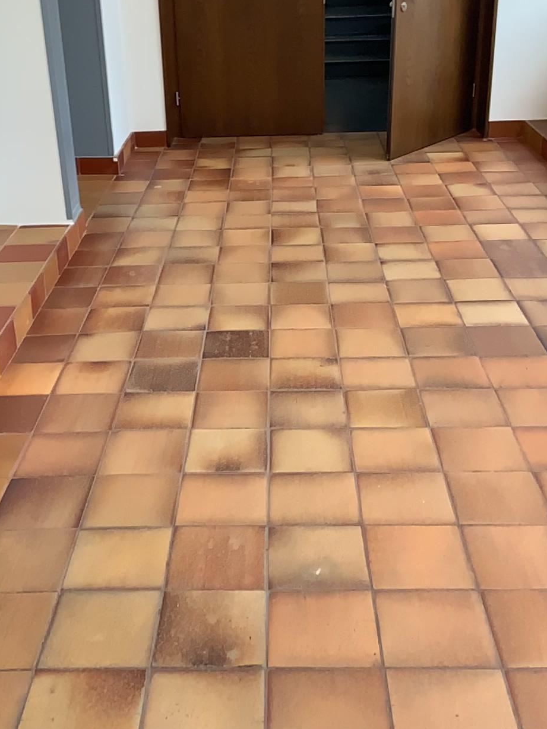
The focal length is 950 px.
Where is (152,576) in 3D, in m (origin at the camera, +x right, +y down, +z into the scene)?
(-0.30, 0.52, 2.34)

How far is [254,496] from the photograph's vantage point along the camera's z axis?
265 centimetres

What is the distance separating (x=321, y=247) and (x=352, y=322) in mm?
893

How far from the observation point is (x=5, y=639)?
7.05 feet

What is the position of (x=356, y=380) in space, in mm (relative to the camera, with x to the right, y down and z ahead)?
(284, 55, 3252)

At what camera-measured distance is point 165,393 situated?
320 centimetres

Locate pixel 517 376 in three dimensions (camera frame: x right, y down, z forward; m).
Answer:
(0.83, 0.04, 3.26)

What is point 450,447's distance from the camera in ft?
9.38

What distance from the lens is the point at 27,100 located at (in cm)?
434

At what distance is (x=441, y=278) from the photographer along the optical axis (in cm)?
409

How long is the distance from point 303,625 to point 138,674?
1.26ft

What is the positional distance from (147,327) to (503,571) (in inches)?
71.7

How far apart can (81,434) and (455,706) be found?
4.82 ft

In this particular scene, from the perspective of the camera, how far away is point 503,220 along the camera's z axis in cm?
478

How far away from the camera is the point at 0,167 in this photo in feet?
14.7

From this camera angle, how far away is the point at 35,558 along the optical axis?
2405 mm
